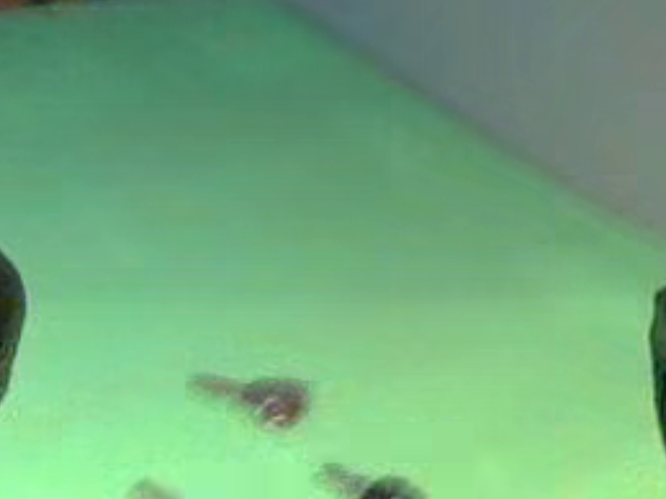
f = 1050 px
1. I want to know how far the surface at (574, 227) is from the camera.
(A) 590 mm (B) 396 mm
(A) 590 mm
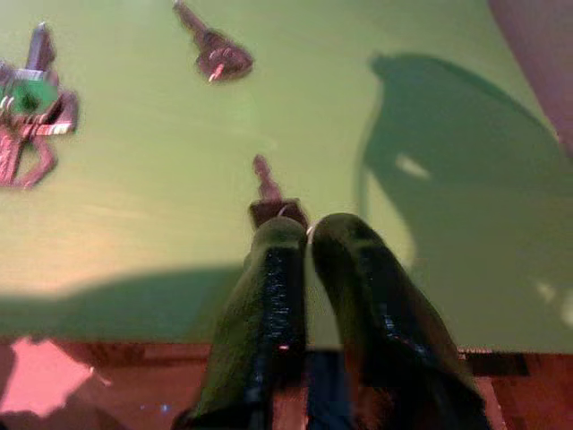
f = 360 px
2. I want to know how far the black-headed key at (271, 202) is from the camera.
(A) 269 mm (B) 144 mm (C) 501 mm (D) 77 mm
(B) 144 mm
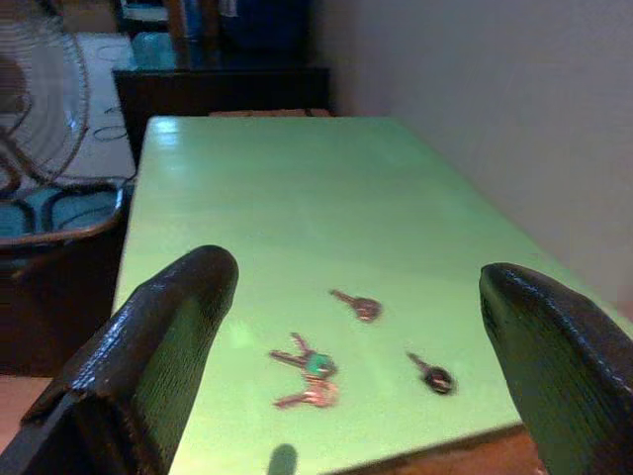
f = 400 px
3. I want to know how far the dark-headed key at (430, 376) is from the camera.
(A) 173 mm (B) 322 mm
(B) 322 mm
